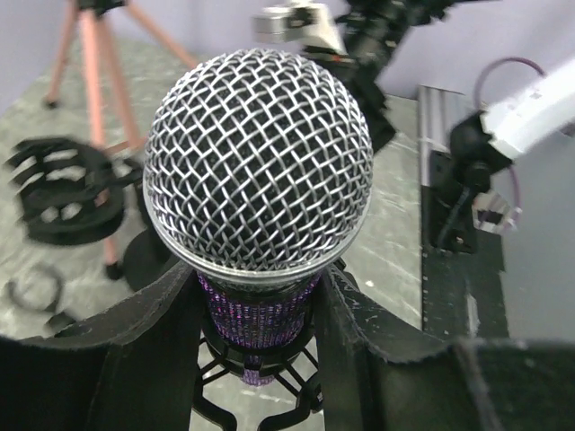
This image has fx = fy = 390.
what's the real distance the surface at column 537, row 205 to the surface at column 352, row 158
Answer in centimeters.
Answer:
roughly 71.0 centimeters
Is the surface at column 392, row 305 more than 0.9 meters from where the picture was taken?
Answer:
no
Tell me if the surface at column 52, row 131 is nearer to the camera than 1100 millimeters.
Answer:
yes
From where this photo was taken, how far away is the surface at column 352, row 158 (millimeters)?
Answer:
roughly 80 millimeters
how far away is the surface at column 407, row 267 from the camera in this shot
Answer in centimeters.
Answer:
roughly 56.4 centimeters
